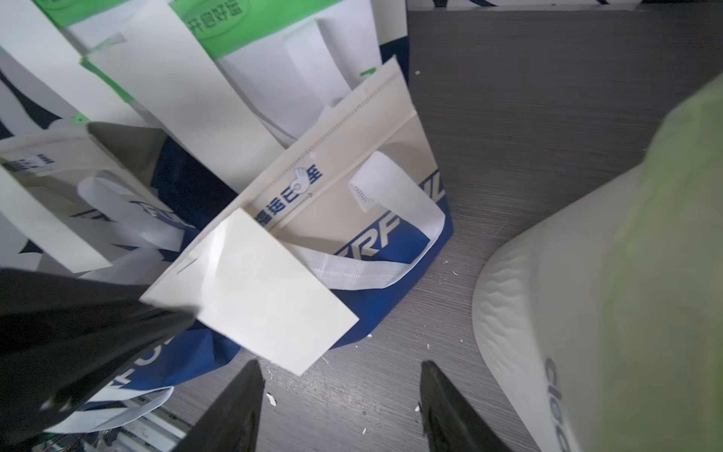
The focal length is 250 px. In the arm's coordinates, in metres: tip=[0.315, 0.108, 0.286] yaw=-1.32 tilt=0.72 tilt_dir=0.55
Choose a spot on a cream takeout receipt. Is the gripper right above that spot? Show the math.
Cream takeout receipt: pixel (251, 289)
Where the gripper would land: (399, 311)
Gap right in the image ≈ -0.079 m
Gap up in the image ≈ 0.027 m
Image right, in the arm's axes = (cos(yaw), sin(yaw)) = (cos(-1.32), sin(-1.32)) = (0.248, -0.969)
Image up, in the arm's axes = (-sin(yaw), cos(yaw)) = (0.969, 0.248)
Move = gap right × image right + gap up × image up = -0.079 × (0.248, -0.969) + 0.027 × (0.969, 0.248) = (0.007, 0.083) m
New position = tip + move = (0.315, 0.108) + (0.007, 0.083) = (0.322, 0.191) m
Length of the move = √(0.007² + 0.083²) = 0.083 m
Lined up (within 0.02 m)? 0.083 ≥ 0.02, so no
